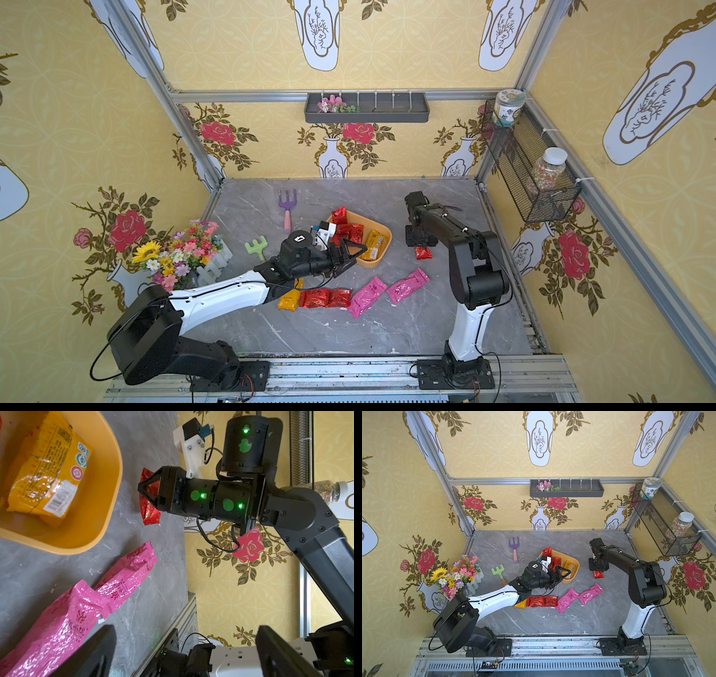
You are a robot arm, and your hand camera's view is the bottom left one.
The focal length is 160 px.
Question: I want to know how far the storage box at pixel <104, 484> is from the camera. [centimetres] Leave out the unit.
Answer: 22

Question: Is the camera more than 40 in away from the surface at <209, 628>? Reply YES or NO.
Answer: NO

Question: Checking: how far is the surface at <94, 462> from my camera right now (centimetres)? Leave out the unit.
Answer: 23

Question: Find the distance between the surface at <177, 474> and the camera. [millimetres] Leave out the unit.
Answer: 243

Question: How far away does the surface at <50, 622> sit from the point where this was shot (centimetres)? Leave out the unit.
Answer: 17

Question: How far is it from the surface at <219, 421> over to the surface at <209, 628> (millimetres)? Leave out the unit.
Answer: 784

